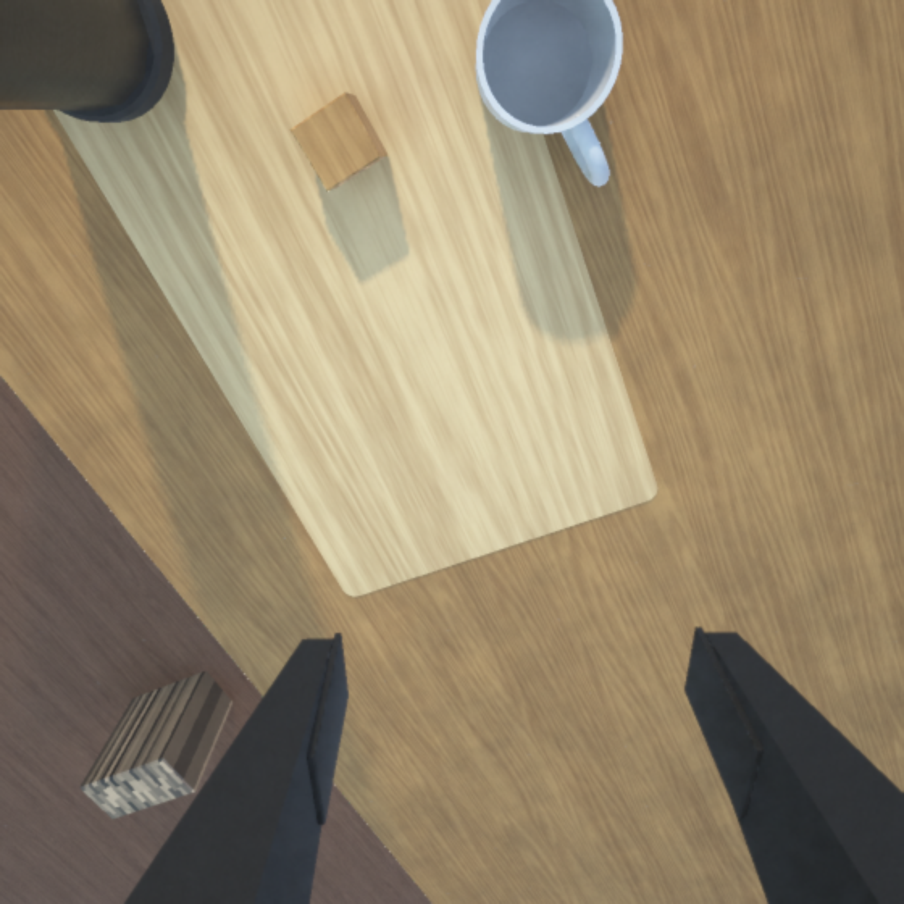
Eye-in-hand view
**Question:** State the lateral offset of the cube with respect to the gripper tips.
**Answer:** left by 2.9 in

**Question:** Does the end effector need a leftward or rightward shift to align with the mug?
**Answer:** right

**Question:** From the camera, how far is the cube?
**Answer:** 14.5 in

**Question:** How far in front of the tool tip does the spot at 686,254 sit along the gripper's axis, ignoring sideways offset?
**Answer:** 13.9 in

**Question:** How far must the end effector travel sideways and vertically to aim directly at the spot at 686,254?
**Answer:** right by 5.6 in; up by 0.6 in

